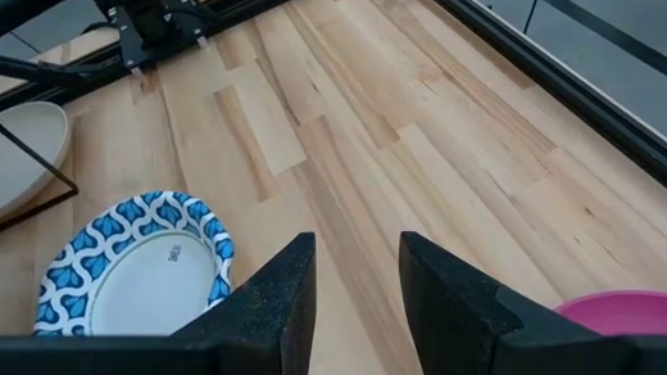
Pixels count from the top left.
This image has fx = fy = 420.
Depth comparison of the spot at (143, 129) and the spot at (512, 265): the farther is the spot at (143, 129).
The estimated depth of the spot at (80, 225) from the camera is 18.3 in.
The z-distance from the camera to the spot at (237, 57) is 22.9 in.
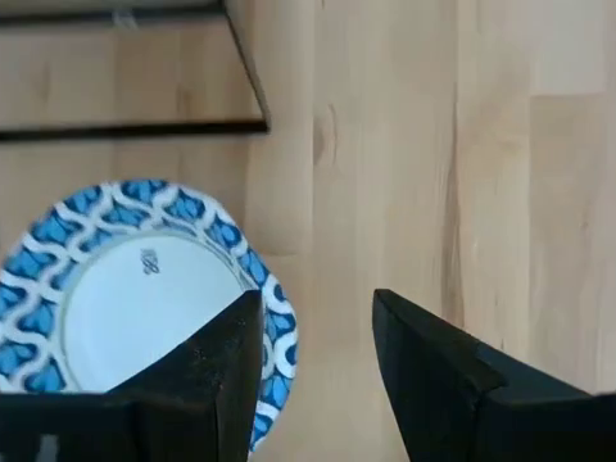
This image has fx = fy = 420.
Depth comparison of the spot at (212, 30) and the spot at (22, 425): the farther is the spot at (212, 30).
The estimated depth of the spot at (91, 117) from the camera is 10.9 in.
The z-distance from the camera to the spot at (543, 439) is 1.9 in.
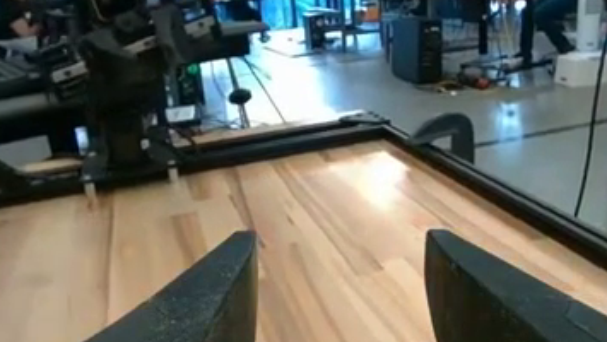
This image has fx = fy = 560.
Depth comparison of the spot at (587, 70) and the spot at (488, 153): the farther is the spot at (587, 70).
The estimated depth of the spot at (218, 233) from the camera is 22.6 in.
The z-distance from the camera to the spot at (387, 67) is 215.5 in.
